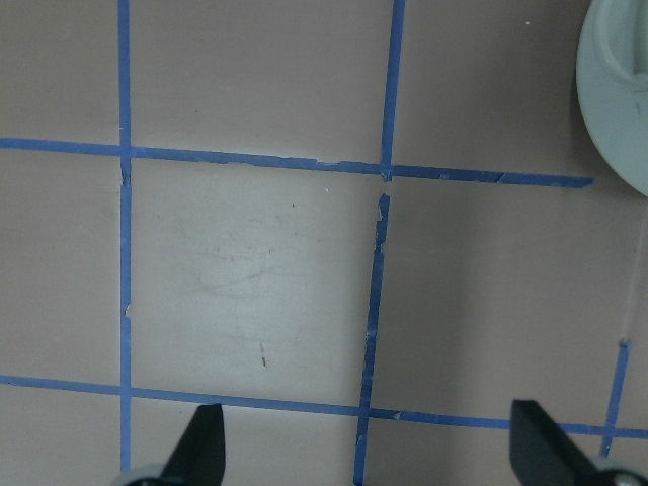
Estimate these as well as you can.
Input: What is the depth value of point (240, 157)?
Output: 41.6 cm
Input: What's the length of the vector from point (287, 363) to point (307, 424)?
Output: 6.6 cm
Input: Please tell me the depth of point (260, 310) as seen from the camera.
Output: 44.1 cm
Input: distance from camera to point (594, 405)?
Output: 44.6 cm
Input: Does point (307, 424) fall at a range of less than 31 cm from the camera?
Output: no
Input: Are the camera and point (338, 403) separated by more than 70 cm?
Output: no
